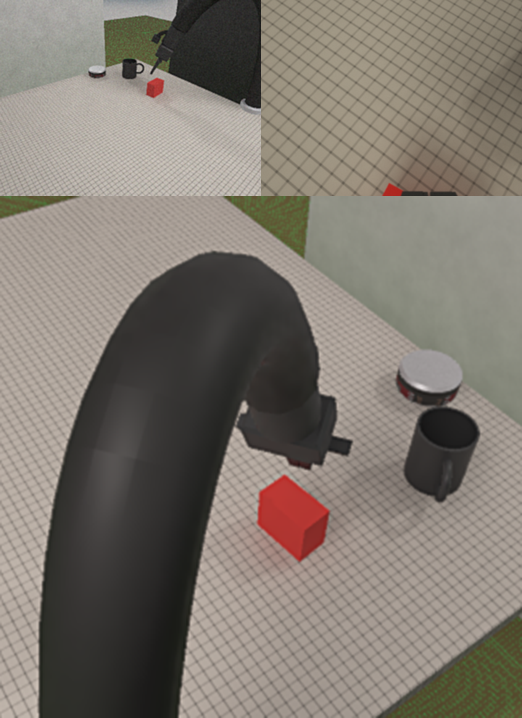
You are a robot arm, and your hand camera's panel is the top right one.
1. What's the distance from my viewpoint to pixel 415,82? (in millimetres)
247 mm
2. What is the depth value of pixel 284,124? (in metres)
0.237 m
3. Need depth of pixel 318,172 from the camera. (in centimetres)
22.2 cm
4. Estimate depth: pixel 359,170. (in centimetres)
22.1 cm
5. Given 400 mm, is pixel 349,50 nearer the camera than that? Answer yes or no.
yes
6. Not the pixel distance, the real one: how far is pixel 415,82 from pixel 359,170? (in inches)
3.5 in
